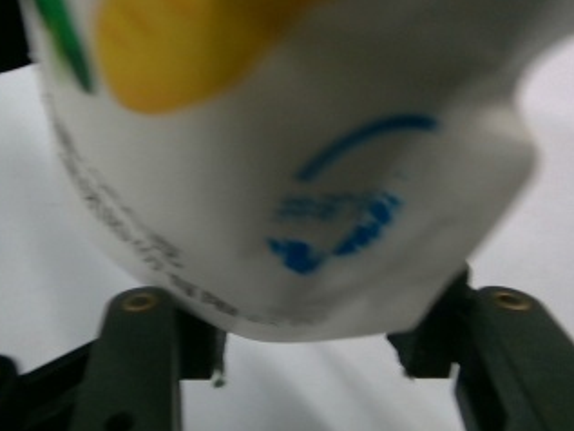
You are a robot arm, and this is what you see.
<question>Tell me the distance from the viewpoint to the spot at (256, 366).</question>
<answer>Approx. 13.5 centimeters</answer>
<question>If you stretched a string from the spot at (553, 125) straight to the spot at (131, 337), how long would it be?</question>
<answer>Approx. 24.0 centimeters</answer>
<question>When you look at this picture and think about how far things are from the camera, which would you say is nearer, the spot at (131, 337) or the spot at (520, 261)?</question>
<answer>The spot at (131, 337)</answer>
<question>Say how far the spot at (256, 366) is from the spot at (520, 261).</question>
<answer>Approx. 11.1 centimeters</answer>
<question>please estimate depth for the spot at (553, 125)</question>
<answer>Approx. 21.8 centimeters</answer>
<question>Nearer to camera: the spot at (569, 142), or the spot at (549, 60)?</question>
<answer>The spot at (569, 142)</answer>
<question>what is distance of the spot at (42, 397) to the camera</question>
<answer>Approx. 5.9 centimeters</answer>
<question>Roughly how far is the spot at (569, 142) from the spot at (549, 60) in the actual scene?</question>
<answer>Approx. 9.1 centimeters</answer>
